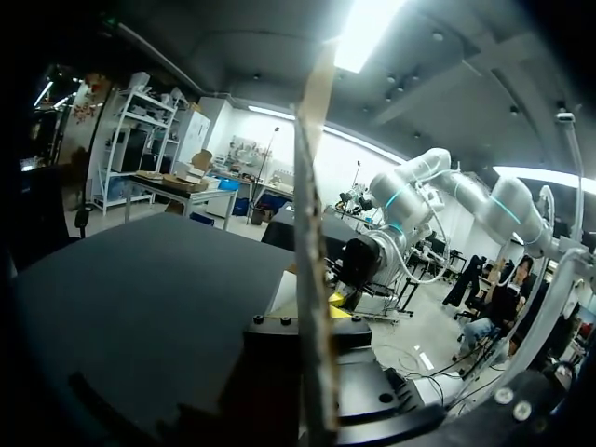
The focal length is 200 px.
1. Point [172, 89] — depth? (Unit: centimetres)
208.0cm
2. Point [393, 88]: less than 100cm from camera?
no
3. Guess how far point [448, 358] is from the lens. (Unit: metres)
1.224m
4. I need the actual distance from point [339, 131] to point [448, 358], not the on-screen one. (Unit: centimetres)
458.4cm
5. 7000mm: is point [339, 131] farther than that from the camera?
no
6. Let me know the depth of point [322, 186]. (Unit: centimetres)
464.9cm
